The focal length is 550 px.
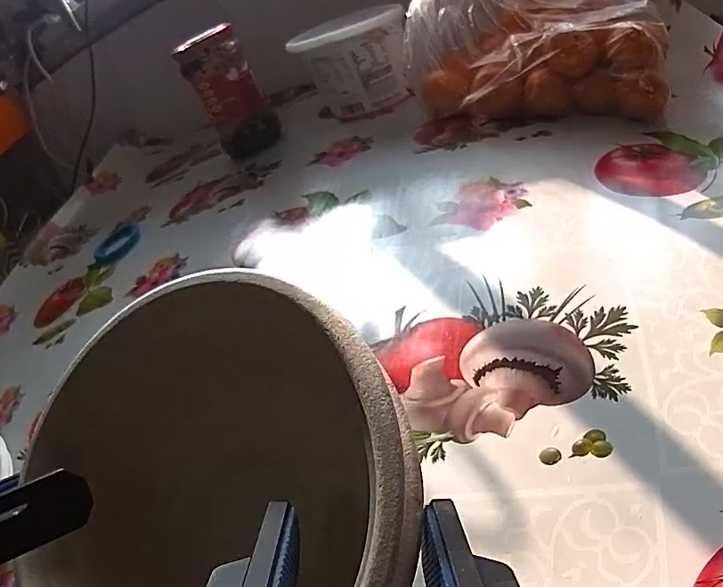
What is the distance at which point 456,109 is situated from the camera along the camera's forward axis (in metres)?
0.413

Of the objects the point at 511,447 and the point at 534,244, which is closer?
the point at 511,447

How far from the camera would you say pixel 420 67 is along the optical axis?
0.414m

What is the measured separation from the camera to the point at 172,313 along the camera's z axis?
16.5 centimetres

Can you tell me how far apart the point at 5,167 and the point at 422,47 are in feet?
2.158

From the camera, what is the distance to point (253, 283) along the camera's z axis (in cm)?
14.9

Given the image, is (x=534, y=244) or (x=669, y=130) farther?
(x=669, y=130)

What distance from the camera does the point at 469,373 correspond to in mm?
221

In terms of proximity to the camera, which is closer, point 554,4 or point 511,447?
point 511,447

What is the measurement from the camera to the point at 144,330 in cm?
16.7

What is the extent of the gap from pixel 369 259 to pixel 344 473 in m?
0.179

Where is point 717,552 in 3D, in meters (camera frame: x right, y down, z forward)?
(0.110, 0.074, 0.127)

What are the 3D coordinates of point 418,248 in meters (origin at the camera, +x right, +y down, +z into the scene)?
(0.031, -0.026, 0.304)

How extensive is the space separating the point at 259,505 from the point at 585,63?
0.346 metres

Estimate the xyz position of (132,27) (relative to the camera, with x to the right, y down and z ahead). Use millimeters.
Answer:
(-304, -374, 638)

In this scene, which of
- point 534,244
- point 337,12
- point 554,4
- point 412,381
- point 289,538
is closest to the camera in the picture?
point 289,538

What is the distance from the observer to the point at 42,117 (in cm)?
72.2

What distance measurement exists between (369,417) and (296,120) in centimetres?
52.7

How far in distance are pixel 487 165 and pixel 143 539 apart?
300 millimetres

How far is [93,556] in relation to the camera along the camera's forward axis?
149 millimetres

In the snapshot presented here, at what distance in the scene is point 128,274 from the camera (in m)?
0.438

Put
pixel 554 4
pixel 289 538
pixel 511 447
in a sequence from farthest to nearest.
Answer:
pixel 554 4 → pixel 511 447 → pixel 289 538

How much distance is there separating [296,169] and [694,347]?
357mm
